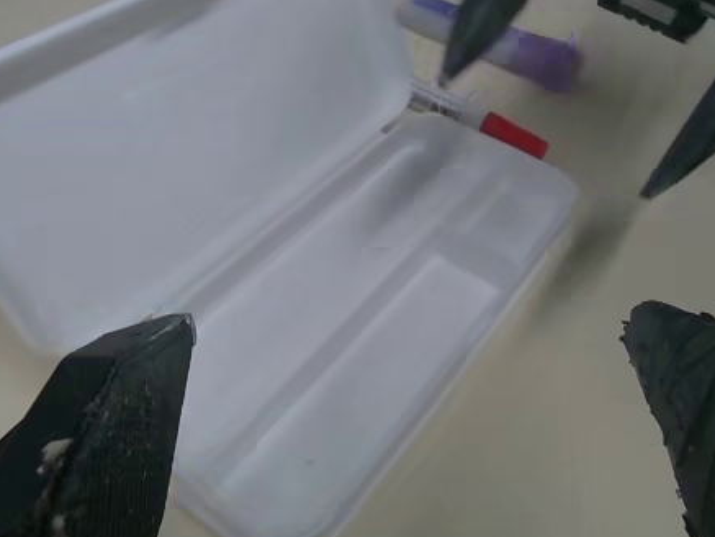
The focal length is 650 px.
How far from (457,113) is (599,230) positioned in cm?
9.3

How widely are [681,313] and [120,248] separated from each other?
0.170m

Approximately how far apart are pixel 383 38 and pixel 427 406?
16.4 centimetres

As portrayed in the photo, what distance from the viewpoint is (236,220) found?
0.242 m

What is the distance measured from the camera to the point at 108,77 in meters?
0.200

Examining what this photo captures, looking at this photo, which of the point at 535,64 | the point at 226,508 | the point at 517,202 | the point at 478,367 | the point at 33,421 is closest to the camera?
the point at 33,421

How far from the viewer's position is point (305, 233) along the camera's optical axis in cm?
26.0

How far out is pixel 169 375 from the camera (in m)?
0.089

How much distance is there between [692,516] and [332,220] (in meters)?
0.198

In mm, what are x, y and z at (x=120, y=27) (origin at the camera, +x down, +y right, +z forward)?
(-74, -73, 200)

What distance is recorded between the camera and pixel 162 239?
0.721 feet

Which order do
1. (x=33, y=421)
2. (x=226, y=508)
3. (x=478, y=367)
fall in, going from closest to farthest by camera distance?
(x=33, y=421), (x=226, y=508), (x=478, y=367)

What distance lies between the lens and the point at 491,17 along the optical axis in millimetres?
229

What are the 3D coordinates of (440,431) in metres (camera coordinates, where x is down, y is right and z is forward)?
(0.053, 0.027, 0.211)

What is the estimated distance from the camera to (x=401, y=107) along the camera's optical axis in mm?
299

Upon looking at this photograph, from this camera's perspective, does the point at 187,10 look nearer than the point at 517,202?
Yes

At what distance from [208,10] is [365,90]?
82 millimetres

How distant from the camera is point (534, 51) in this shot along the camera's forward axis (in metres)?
0.354

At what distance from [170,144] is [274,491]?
0.385 feet

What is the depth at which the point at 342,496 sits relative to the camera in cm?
19.4

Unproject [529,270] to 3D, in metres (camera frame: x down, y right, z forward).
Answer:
(0.001, 0.069, 0.259)

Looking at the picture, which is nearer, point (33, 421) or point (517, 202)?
point (33, 421)

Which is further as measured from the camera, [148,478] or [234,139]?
[234,139]
